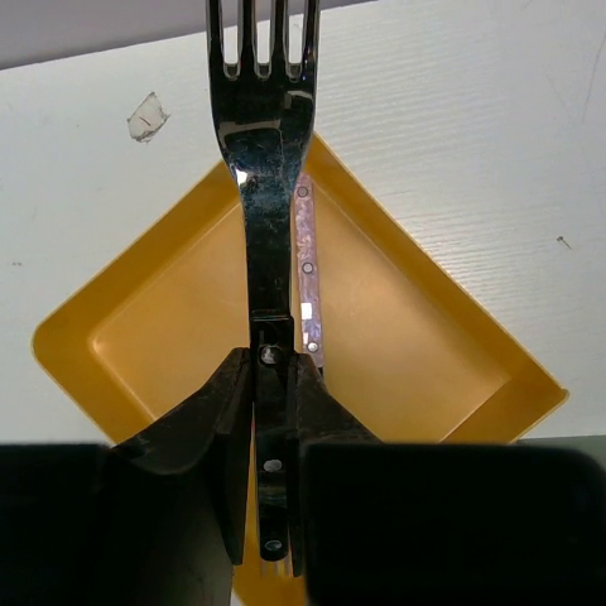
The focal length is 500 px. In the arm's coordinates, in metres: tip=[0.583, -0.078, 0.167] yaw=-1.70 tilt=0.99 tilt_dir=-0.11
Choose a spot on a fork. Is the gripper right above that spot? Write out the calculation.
Fork: at (264, 152)
Spot straight below the gripper: (273, 363)
Offset right in the image ≈ 0.000 m
Offset up in the image ≈ 0.051 m
Image right, in the arm's axes = (cos(yaw), sin(yaw)) = (cos(-1.70), sin(-1.70)) = (-0.129, -0.992)
Image up, in the arm's axes = (-sin(yaw), cos(yaw)) = (0.992, -0.129)
Move = offset right × image right + offset up × image up = 0.000 × (-0.129, -0.992) + 0.051 × (0.992, -0.129) = (0.051, -0.007) m
Goal = tip + move = (0.583, -0.078) + (0.051, -0.007) = (0.634, -0.085) m
Distance to move = √(0.051² + (-0.007)²) = 0.051 m
Lined up (within 0.02 m)? 0.051 ≥ 0.02, so no
